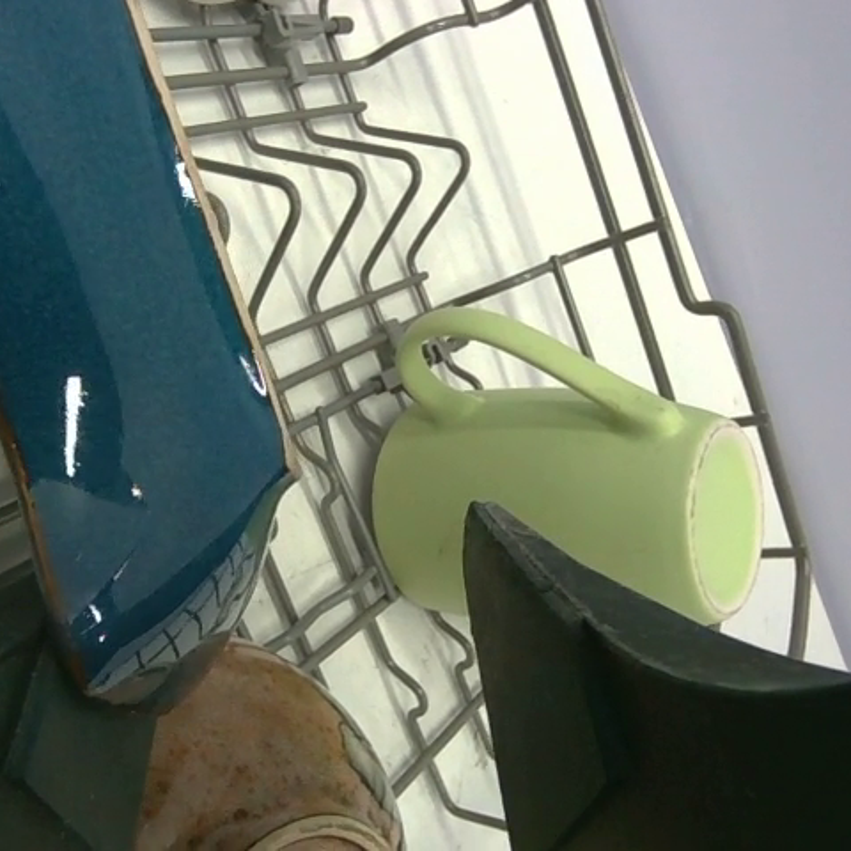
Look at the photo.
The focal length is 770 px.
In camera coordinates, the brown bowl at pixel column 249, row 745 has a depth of 6.2 inches.
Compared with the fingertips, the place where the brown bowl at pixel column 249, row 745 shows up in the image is lower.
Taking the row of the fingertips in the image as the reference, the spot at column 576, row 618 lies below it.
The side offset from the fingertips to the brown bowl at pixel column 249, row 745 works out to 0.6 inches left.
